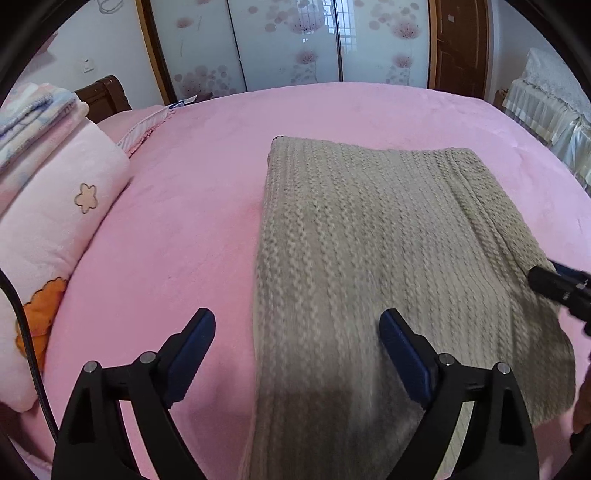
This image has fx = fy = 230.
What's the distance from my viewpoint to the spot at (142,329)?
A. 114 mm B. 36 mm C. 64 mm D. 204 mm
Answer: D. 204 mm
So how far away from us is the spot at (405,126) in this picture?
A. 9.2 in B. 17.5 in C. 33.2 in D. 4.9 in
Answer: B. 17.5 in
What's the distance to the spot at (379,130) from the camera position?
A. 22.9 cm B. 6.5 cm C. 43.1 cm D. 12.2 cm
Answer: C. 43.1 cm
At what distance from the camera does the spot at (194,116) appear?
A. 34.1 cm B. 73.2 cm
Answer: B. 73.2 cm
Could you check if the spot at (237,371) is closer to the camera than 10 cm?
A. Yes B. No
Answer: B. No
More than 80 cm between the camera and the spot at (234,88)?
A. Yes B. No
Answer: A. Yes
